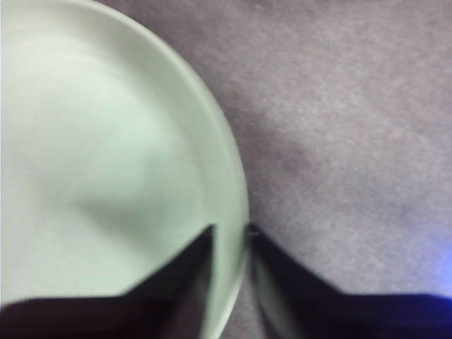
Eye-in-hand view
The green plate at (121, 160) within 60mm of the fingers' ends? No.
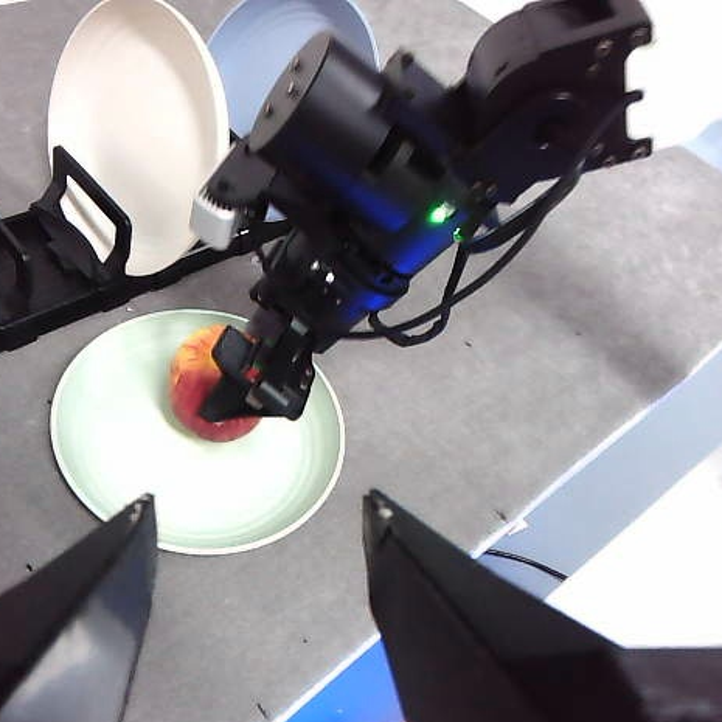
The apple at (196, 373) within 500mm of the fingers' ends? Yes.
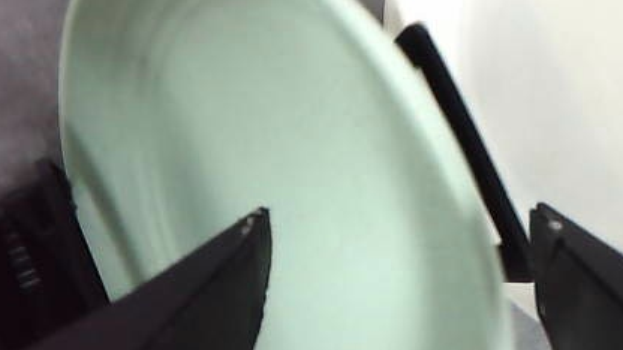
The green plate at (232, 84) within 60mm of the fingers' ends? No.
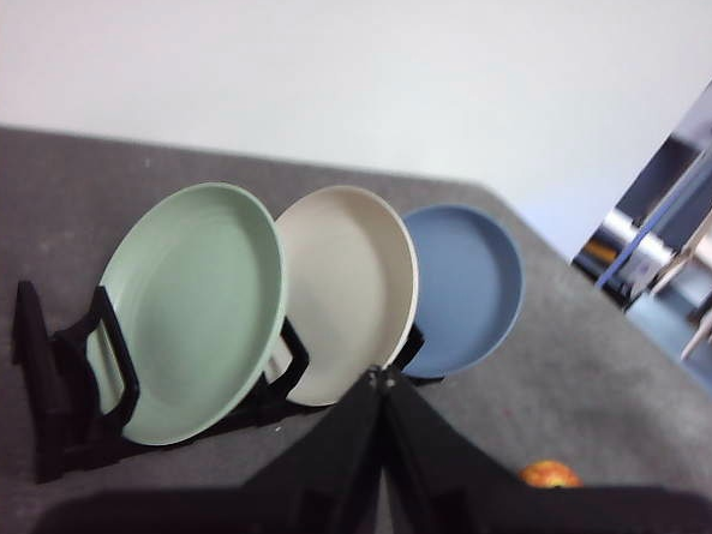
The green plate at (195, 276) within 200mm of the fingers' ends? No.
